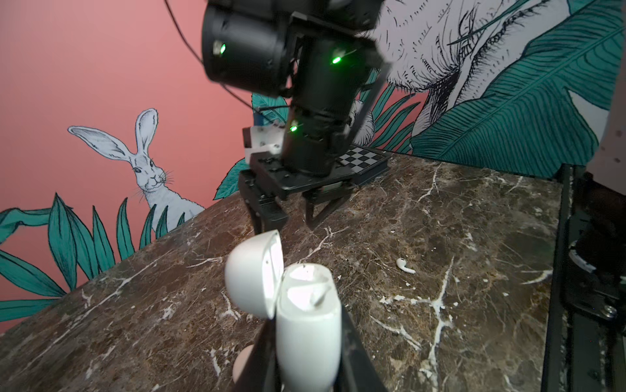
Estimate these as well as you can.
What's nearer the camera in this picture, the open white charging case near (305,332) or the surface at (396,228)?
The open white charging case near (305,332)
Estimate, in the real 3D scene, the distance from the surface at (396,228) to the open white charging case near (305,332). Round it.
44 cm
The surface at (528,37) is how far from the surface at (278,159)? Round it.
63 cm
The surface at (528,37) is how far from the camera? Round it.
47 cm
